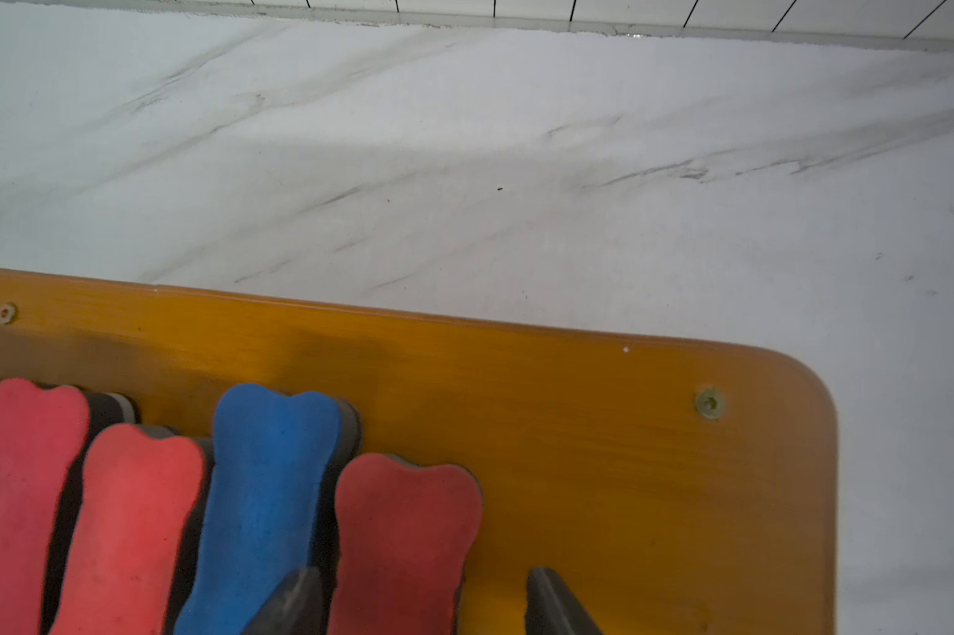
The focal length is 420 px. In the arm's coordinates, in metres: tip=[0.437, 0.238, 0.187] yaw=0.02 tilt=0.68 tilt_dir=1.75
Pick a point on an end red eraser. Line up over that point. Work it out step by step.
End red eraser: pixel (402, 528)
Spot straight below the gripper: (426, 585)
Gap right in the image ≈ -0.006 m
Gap up in the image ≈ 0.012 m
Image right, in the arm's axes = (cos(yaw), sin(yaw)) = (cos(0.02), sin(0.02)) = (1.000, 0.020)
Image up, in the arm's axes = (-sin(yaw), cos(yaw)) = (-0.020, 1.000)
Move = gap right × image right + gap up × image up = -0.006 × (1.000, 0.020) + 0.012 × (-0.020, 1.000) = (-0.006, 0.012) m
Target = tip + move = (0.437, 0.238) + (-0.006, 0.012) = (0.431, 0.250) m
Distance to move = √((-0.006)² + 0.012²) = 0.013 m
Lined up already (within 0.02 m)? 0.013 < 0.02, so yes
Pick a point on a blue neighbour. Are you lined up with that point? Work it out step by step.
Blue neighbour: pixel (266, 496)
Spot straight below the gripper: (426, 585)
Gap right in the image ≈ -0.043 m
Gap up in the image ≈ 0.018 m
Image right, in the arm's axes = (cos(yaw), sin(yaw)) = (cos(0.02), sin(0.02)) = (1.000, 0.020)
Image up, in the arm's axes = (-sin(yaw), cos(yaw)) = (-0.020, 1.000)
Move = gap right × image right + gap up × image up = -0.043 × (1.000, 0.020) + 0.018 × (-0.020, 1.000) = (-0.043, 0.017) m
Target = tip + move = (0.437, 0.238) + (-0.043, 0.017) = (0.394, 0.255) m
Distance to move = √((-0.043)² + 0.017²) = 0.046 m
Lined up (within 0.02 m)? 0.046 ≥ 0.02, so no
